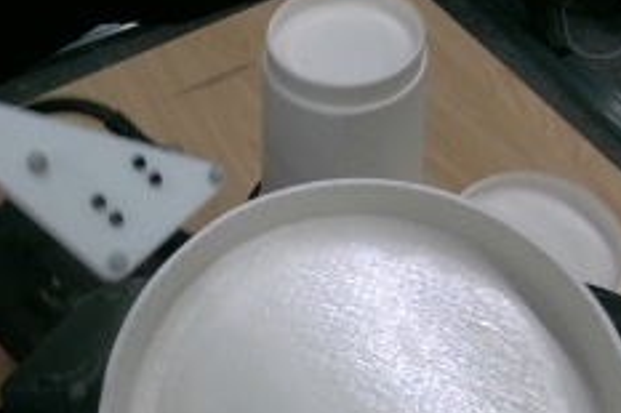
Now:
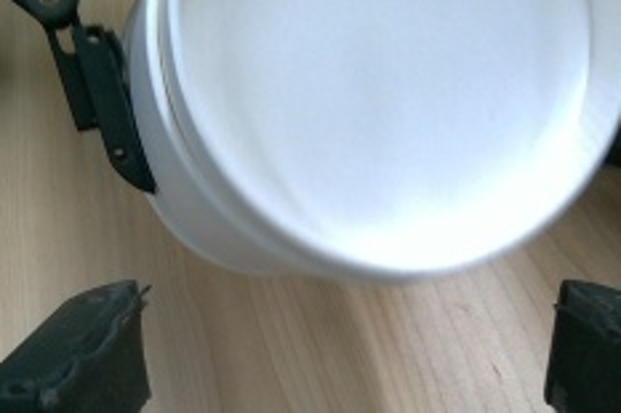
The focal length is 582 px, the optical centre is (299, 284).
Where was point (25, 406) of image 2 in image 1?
on the gripper
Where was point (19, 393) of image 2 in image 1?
on the gripper
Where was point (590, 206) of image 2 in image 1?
out of view
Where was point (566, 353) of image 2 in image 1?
on the gripper
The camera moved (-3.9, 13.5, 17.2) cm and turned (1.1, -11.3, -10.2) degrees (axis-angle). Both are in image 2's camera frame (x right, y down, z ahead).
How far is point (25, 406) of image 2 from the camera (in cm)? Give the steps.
Match in image 1: it moves with the camera, so can't triangulate
Depth ≈ 6.3 cm
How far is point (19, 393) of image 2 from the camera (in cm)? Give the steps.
Match in image 1: it moves with the camera, so can't triangulate
Depth ≈ 6.5 cm
